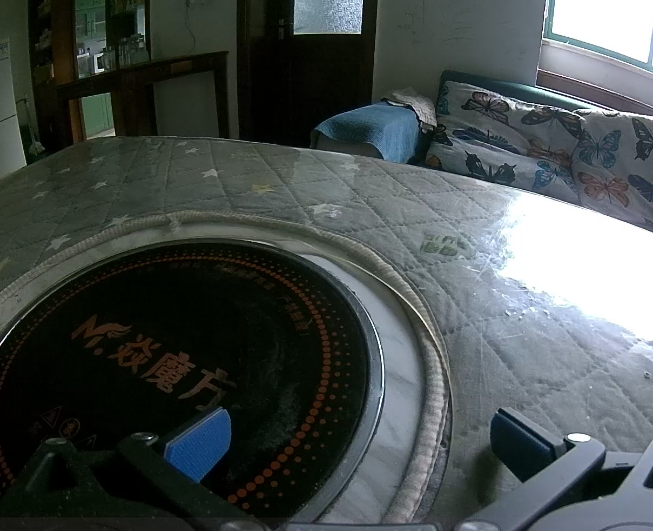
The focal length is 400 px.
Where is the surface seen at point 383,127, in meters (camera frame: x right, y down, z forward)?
(0.171, -0.433, 1.200)

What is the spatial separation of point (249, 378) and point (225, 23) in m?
2.549

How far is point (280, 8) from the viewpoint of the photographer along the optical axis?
218.9 centimetres

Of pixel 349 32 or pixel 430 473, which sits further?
pixel 349 32

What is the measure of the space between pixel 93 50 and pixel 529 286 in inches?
210.38

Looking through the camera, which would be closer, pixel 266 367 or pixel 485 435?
pixel 485 435

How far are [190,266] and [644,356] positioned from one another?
293mm

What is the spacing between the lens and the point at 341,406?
0.540ft

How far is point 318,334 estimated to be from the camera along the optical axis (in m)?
0.204

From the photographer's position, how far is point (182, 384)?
0.174 m

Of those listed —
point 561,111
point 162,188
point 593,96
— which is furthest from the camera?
point 593,96

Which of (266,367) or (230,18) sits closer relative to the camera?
(266,367)

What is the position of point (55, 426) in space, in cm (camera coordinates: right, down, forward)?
(-13.1, 7.0, 14.7)

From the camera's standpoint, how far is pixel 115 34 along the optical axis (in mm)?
2670

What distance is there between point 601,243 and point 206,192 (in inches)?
14.28

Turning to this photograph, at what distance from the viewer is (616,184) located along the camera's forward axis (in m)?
1.244

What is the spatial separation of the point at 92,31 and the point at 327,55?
3587 mm

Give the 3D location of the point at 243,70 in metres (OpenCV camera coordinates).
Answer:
(-0.520, -1.200, 2.221)

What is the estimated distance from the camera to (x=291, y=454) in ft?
0.472

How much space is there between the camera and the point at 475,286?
0.766ft

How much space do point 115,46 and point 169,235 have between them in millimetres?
2532

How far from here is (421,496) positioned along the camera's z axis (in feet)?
0.404

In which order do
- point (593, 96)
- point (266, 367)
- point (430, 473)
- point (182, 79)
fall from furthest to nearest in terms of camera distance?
1. point (182, 79)
2. point (593, 96)
3. point (266, 367)
4. point (430, 473)
